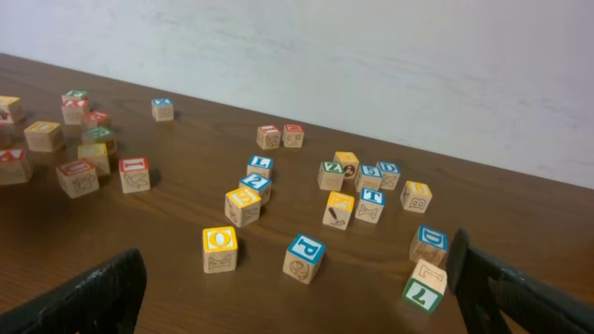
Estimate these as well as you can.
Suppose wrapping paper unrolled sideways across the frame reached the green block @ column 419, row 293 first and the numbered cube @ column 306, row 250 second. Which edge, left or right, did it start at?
Right.
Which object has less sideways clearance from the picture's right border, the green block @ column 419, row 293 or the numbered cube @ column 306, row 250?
The green block.
